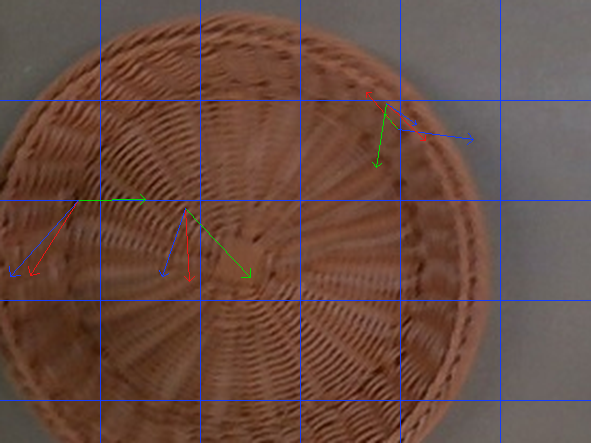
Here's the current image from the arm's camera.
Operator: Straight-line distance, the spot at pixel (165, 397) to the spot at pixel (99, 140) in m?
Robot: 0.167 metres
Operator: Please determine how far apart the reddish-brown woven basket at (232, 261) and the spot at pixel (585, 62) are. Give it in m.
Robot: 0.251 metres
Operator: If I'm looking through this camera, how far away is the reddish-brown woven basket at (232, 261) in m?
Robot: 0.520 metres
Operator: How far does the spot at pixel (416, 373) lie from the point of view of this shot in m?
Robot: 0.498 metres
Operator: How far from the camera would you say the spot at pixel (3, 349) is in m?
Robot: 0.498 metres
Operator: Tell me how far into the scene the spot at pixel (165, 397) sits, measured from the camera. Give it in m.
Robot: 0.537 metres
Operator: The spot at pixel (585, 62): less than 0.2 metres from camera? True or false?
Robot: false
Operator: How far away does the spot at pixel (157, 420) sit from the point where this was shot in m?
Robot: 0.533 metres
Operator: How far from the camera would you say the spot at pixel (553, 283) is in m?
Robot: 0.522 metres
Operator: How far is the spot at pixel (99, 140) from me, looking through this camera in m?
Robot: 0.507 metres
